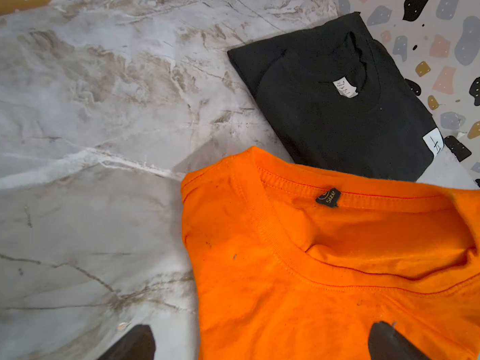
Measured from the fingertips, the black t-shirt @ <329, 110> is 0.235 meters away.
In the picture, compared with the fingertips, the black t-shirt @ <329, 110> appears higher.
